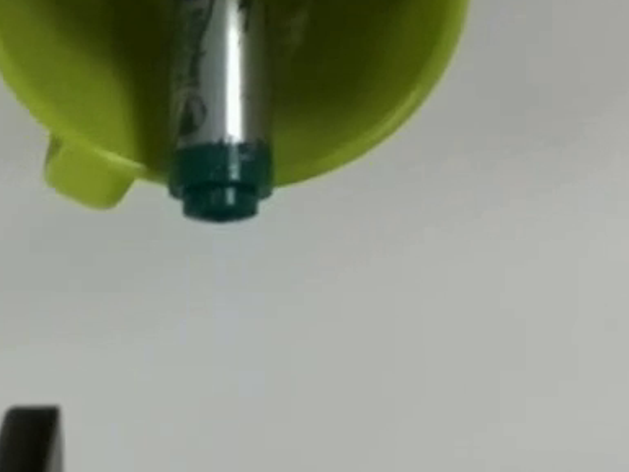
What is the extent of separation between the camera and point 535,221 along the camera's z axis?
0.376 meters

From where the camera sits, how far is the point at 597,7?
326mm

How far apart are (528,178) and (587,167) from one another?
0.054 ft

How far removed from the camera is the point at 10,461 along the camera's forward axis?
0.445ft

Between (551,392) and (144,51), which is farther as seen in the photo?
(551,392)

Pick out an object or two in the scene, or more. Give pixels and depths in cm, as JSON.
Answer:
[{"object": "marker", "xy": [224, 28], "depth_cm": 22.5}]

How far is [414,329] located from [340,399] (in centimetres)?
4.4

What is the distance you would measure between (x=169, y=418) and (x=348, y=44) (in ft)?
0.730

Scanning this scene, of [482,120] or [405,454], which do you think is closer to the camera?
[482,120]

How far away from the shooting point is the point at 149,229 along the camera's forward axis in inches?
14.76

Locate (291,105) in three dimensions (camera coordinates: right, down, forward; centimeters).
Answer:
(-0.5, -2.6, 24.2)

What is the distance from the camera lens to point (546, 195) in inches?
14.53

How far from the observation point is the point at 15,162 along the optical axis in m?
0.356

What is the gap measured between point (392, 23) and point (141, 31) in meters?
0.057

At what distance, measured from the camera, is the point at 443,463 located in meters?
0.456

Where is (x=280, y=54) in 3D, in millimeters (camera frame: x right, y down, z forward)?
(-8, -38, 258)

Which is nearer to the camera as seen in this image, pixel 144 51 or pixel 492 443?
pixel 144 51

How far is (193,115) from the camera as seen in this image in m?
0.221
